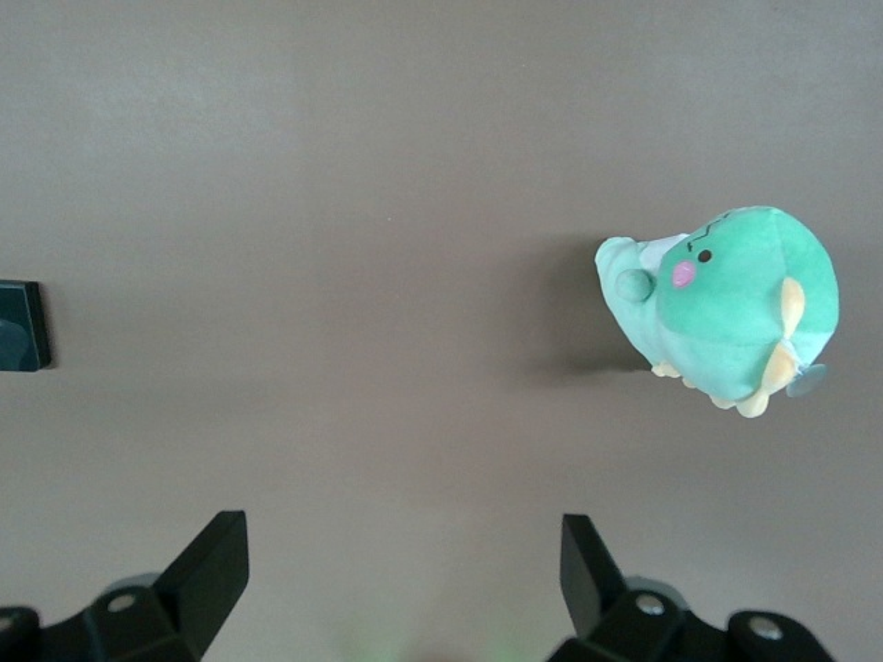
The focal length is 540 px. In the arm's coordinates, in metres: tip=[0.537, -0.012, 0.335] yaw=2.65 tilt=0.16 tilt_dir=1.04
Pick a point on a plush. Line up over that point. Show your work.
Plush: pixel (727, 306)
Where the gripper would land: (431, 298)
Error right in the picture ~ 0.181 m
Error up in the picture ~ 0.029 m
Picture right, in the arm's axes = (cos(yaw), sin(yaw)) = (cos(2.65), sin(2.65)) = (-0.882, 0.472)
Picture up, in the arm's axes = (-sin(yaw), cos(yaw)) = (-0.472, -0.882)
Move = error right * picture right + error up * picture up = 0.181 * (-0.882, 0.472) + 0.029 * (-0.472, -0.882) = (-0.173, 0.060) m
New position = tip + move = (0.537, -0.012) + (-0.173, 0.060) = (0.364, 0.048) m
Length of the move = sqrt((-0.173)**2 + 0.060**2) = 0.183 m
Lined up before moving (within 0.02 m)? 0.183 >= 0.02, so no
